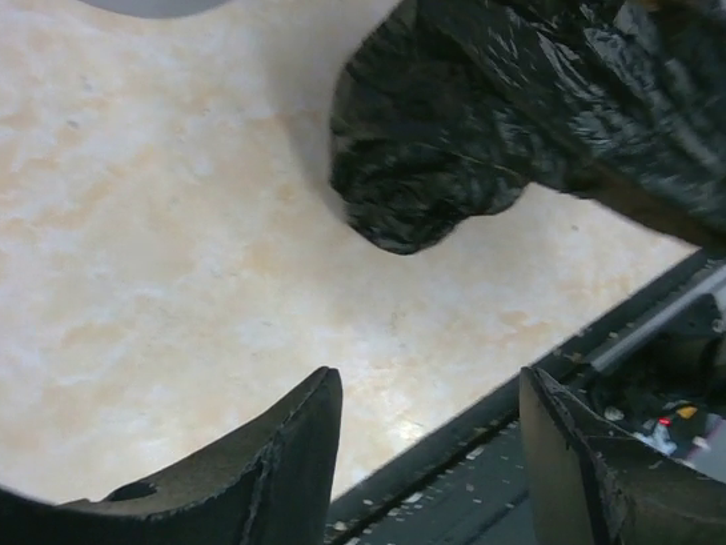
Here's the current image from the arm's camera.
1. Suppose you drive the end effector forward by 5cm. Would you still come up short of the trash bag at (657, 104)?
yes
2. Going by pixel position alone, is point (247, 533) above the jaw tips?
no
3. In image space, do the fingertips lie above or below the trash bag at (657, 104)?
below
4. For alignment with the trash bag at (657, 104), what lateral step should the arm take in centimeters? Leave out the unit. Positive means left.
-7.9
